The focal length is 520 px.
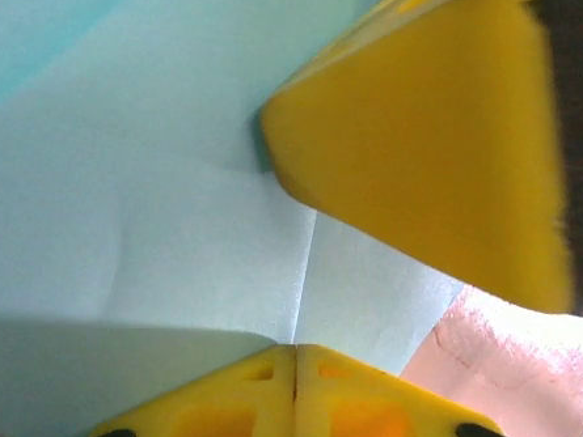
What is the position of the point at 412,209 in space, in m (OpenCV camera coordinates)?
(0.013, -0.001, 0.057)

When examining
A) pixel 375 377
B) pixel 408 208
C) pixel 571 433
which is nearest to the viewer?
pixel 408 208

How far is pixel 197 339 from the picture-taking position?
79mm

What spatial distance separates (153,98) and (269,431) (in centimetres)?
4.5

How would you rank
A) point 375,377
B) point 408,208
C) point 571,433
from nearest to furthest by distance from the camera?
point 408,208, point 375,377, point 571,433

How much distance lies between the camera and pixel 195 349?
80 millimetres

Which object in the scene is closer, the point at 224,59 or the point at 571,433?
the point at 224,59

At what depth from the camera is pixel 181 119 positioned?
0.230ft

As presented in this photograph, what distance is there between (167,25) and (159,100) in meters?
0.010

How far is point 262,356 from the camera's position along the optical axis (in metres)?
0.087

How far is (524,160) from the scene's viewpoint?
1.83 inches

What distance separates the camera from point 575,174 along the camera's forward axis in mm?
46

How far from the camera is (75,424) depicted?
7.0cm

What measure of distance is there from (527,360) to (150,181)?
0.142m

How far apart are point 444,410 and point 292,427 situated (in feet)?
0.067

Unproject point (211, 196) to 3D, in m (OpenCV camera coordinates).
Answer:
(-0.012, -0.003, 0.076)

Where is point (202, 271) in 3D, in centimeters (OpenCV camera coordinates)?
(-1.3, 0.8, 7.7)

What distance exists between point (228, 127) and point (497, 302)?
3.99 inches

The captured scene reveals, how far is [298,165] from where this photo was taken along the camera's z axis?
2.68 inches

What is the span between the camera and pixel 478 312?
0.452ft

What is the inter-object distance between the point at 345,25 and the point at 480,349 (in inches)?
3.87

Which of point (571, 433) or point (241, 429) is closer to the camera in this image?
point (241, 429)
